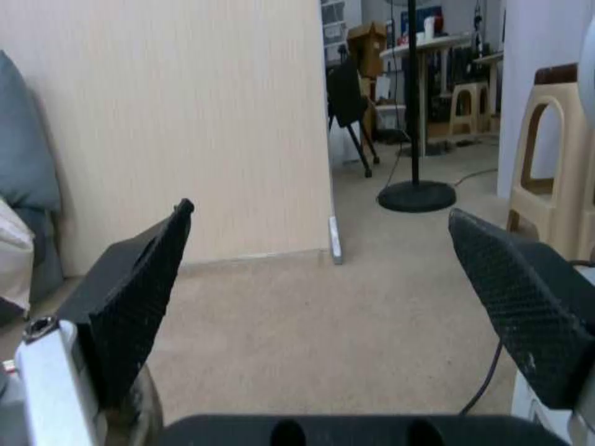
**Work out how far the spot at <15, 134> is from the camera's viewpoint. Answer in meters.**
1.081

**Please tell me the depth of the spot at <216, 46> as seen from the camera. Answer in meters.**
1.109

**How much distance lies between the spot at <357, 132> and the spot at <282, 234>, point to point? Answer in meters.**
1.482

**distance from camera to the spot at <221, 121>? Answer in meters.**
1.159

